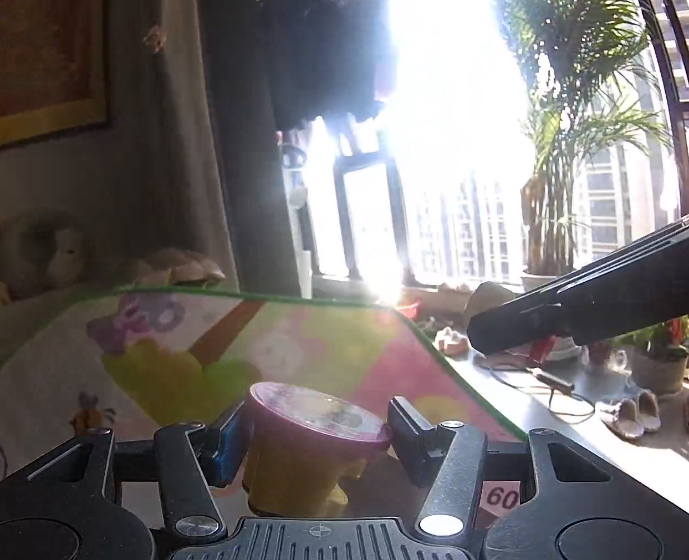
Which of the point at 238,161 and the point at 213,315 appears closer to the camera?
the point at 213,315

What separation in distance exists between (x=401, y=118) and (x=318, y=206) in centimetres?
142.5

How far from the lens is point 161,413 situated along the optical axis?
1.652 ft

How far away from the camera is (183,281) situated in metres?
0.787

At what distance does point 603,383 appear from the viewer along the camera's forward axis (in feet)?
4.842

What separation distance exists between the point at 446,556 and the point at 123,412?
571 millimetres

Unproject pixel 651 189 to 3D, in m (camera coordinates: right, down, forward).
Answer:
(1.454, -0.449, 1.536)

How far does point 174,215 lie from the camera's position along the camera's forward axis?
96.7cm

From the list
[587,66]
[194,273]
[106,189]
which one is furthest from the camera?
[587,66]

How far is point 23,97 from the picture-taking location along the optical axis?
994 mm

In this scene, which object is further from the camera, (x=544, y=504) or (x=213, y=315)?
(x=213, y=315)

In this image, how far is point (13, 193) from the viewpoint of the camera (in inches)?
40.42

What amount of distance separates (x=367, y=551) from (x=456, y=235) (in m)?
2.705

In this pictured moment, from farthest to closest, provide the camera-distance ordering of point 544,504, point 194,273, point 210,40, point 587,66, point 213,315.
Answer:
point 587,66, point 210,40, point 194,273, point 213,315, point 544,504

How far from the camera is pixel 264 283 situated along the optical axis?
4.034 ft

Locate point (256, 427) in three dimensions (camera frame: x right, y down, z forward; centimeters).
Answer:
(-2.8, 4.7, 12.5)

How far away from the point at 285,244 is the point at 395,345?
80.7 centimetres

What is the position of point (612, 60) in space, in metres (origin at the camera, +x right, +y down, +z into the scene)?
(1.187, -0.977, 1.348)

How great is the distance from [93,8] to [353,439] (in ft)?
5.594

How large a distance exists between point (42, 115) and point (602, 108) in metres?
2.277

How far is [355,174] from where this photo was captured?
3297mm

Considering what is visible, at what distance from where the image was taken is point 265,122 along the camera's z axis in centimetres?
121.7

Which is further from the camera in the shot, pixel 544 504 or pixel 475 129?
pixel 475 129
